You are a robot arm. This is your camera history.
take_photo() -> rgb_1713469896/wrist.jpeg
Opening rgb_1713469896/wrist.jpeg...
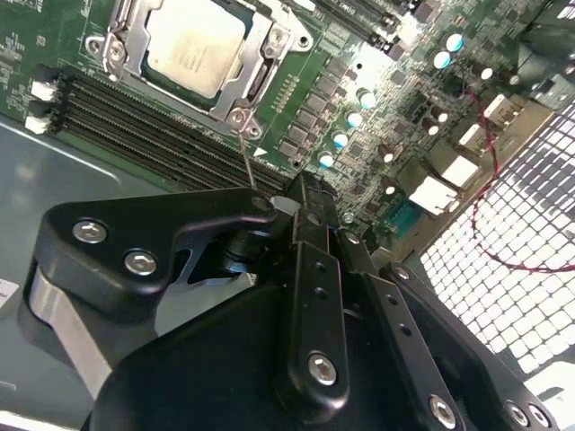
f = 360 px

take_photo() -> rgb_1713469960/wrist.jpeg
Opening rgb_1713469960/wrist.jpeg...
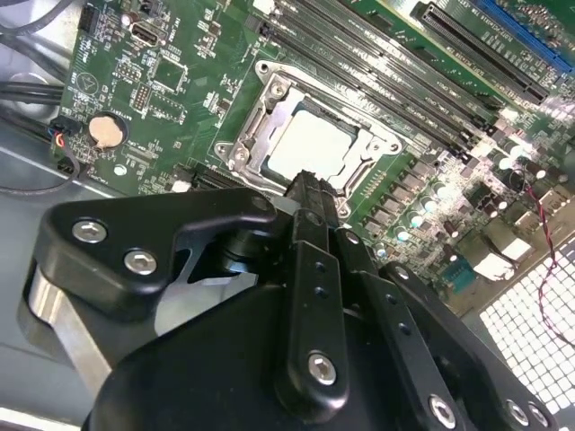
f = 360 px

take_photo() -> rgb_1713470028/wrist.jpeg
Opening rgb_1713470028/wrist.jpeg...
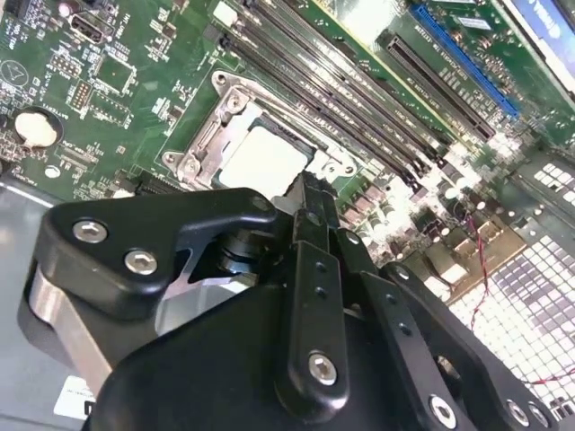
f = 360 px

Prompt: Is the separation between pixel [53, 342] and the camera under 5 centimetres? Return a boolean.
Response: False

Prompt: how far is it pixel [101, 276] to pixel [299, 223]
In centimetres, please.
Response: 6.2

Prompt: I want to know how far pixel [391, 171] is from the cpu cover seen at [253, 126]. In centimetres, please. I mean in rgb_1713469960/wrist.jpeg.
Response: 9.4

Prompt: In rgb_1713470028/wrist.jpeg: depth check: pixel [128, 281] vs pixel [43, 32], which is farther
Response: pixel [43, 32]

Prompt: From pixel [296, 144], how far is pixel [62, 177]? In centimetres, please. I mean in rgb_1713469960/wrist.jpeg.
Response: 15.2

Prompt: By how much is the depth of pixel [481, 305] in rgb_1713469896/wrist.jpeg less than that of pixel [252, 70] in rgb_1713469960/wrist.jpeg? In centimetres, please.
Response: 4.3

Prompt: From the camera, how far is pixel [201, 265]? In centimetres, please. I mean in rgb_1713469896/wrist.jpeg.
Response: 10.4

